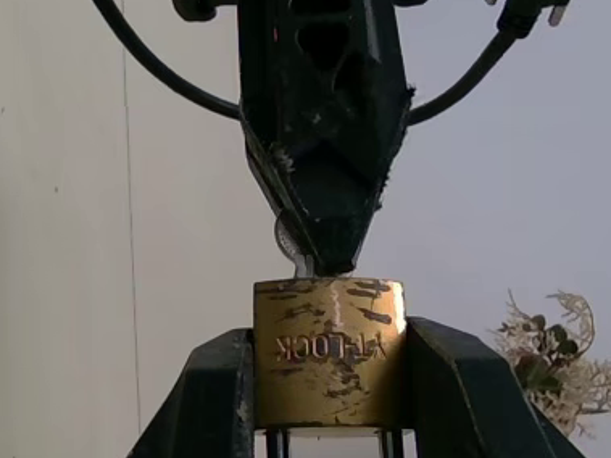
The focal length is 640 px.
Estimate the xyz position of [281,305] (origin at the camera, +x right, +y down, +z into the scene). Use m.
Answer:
(-0.004, 0.012, 0.098)

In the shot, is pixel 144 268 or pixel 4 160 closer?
pixel 4 160

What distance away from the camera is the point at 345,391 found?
93 millimetres

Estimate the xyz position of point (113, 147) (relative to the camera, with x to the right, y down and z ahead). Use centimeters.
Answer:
(-11.6, -4.9, 38.6)

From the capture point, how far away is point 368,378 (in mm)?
94

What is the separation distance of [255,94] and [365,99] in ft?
0.062

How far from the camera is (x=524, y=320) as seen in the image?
2.151 ft

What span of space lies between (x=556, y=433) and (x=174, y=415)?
43 mm

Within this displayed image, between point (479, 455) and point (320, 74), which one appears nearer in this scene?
point (479, 455)

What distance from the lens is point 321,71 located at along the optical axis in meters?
0.109

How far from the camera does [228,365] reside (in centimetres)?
8.1

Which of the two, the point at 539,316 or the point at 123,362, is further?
the point at 539,316

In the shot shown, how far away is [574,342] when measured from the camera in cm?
63.7

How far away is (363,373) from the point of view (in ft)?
0.308

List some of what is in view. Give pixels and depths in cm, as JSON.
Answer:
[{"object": "brass padlock", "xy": [328, 352], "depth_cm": 9.5}]

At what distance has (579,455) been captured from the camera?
6.9cm

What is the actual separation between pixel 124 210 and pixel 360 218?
294 millimetres

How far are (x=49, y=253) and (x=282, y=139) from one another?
0.721 ft
